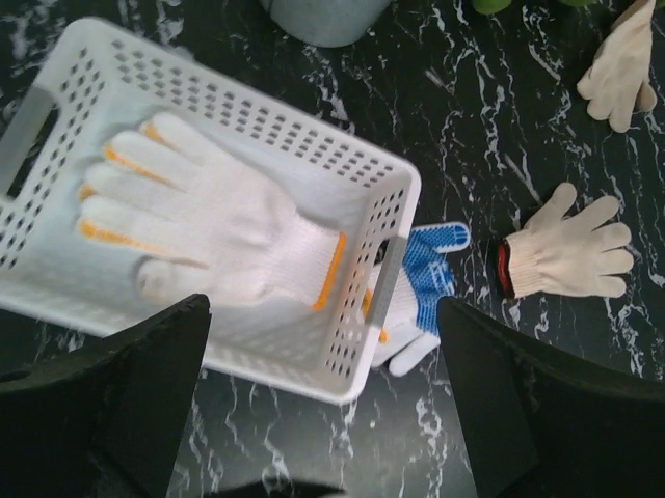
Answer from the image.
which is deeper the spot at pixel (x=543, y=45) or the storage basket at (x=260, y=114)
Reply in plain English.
From the camera's viewpoint, the farther of the spot at pixel (x=543, y=45) and the storage basket at (x=260, y=114) is the spot at pixel (x=543, y=45).
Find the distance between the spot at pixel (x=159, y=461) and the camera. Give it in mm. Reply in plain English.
In this image, the depth of the spot at pixel (x=159, y=461) is roughly 106 mm.
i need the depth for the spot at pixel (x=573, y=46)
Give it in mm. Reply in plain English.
Measured from the camera, the spot at pixel (x=573, y=46) is 552 mm away.
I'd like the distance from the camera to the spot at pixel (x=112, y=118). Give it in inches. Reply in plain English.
The spot at pixel (x=112, y=118) sits 14.2 in from the camera.
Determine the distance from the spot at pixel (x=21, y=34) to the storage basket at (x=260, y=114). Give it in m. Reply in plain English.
As the crow flies, the spot at pixel (x=21, y=34) to the storage basket at (x=260, y=114) is 0.225 m.
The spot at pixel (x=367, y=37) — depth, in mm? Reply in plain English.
The spot at pixel (x=367, y=37) lies at roughly 457 mm from the camera.
